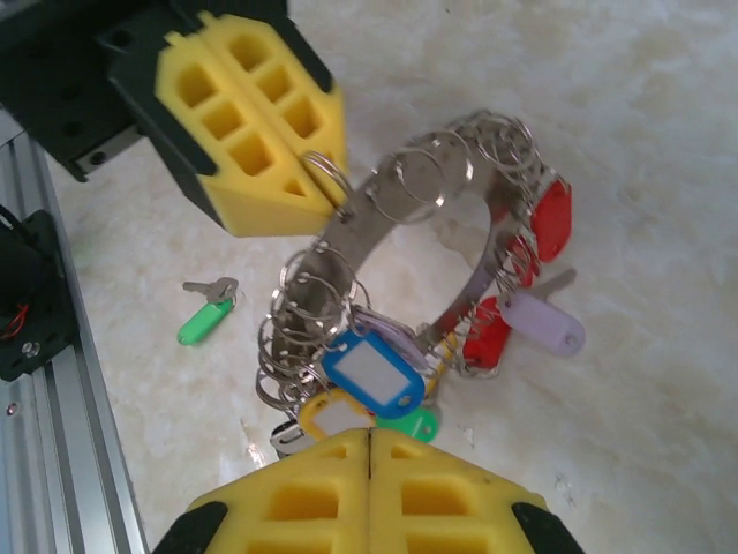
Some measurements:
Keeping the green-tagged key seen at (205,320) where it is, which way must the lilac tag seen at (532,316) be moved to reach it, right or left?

left

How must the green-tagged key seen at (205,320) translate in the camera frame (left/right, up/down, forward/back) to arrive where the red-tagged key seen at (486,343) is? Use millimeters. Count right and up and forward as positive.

189, -7, -77

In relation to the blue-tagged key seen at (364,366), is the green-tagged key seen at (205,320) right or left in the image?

left

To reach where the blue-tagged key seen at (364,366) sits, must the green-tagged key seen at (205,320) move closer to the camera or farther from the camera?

closer

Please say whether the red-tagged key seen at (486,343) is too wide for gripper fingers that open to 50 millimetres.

Nope.

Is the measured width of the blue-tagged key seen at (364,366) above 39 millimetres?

Nope.

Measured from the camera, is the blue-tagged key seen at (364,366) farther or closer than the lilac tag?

closer

